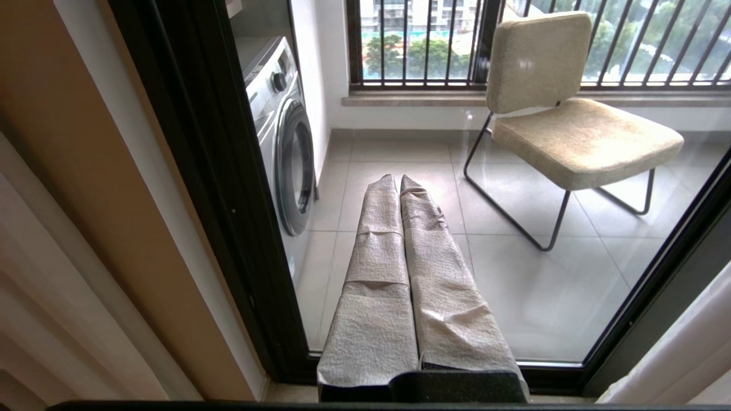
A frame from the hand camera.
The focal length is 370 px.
the depth at the spot at (278, 88)? Round it. Answer in a sentence.
Answer: In camera coordinates, the spot at (278, 88) has a depth of 1.1 m.
Compared with the spot at (325, 33), is the spot at (635, 380) closer to the camera? Yes or no?
Answer: yes
Quick one: depth of the spot at (528, 101)? Round it. Answer in a sentence.
Answer: In camera coordinates, the spot at (528, 101) has a depth of 1.7 m.
The spot at (369, 69) or the spot at (706, 257): which one is nearer the camera? Answer in a sentence.
Answer: In the depth comparison of the spot at (369, 69) and the spot at (706, 257), the closer one is the spot at (706, 257).
Does the gap between the lens and the spot at (563, 333) exceed 0.5 m? Yes or no?
Answer: yes
Please determine how far apart the spot at (635, 380) and the spot at (325, 33) are. Round it. Answer in a sentence.
Answer: In the real scene, the spot at (635, 380) and the spot at (325, 33) are separated by 1.8 m, point to point.
